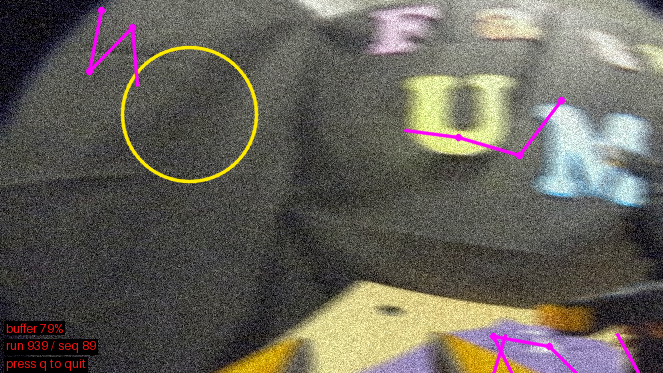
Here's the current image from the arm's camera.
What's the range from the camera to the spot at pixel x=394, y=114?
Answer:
0.874m
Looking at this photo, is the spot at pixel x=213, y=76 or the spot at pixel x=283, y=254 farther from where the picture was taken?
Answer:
the spot at pixel x=283, y=254
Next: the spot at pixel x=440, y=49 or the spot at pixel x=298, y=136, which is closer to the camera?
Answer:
the spot at pixel x=440, y=49
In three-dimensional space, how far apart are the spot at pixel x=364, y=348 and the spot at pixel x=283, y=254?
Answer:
0.755m
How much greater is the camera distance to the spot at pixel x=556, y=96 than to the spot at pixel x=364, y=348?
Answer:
0.094m
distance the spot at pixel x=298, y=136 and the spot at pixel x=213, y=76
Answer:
0.512m
